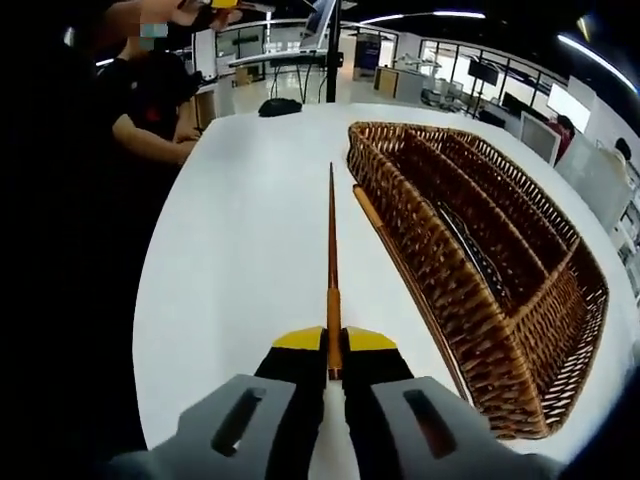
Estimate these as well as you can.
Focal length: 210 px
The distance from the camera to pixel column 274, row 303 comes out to 129 mm.
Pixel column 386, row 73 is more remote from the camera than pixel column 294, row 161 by 3633 mm.
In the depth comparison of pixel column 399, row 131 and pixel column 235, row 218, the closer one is pixel column 235, row 218.
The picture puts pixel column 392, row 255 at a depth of 165 mm.
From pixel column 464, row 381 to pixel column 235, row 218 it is 227 mm.
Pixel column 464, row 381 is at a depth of 94 mm.
